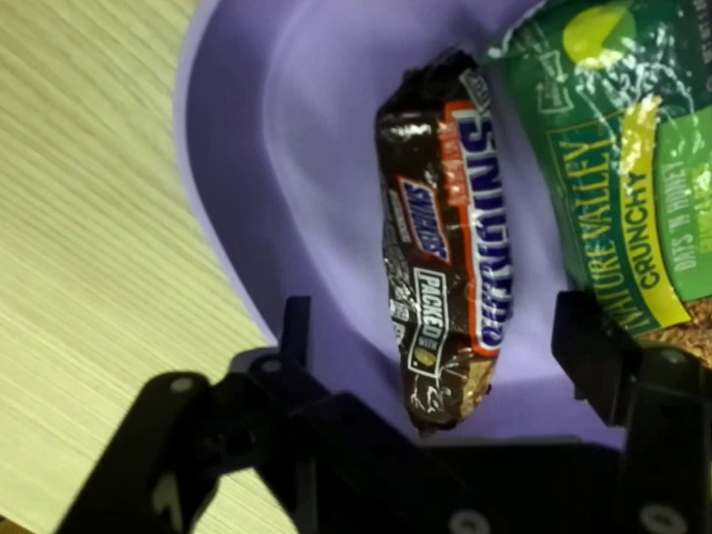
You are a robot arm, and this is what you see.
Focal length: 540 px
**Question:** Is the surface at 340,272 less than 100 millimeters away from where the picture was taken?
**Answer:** no

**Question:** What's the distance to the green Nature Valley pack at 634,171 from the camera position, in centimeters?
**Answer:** 13.3 centimeters

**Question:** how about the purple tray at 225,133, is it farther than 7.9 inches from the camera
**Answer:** no

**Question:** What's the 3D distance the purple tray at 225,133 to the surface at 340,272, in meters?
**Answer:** 0.063 meters

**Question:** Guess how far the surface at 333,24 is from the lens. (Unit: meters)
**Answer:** 0.146 meters

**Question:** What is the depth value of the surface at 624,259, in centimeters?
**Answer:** 14.7 centimeters

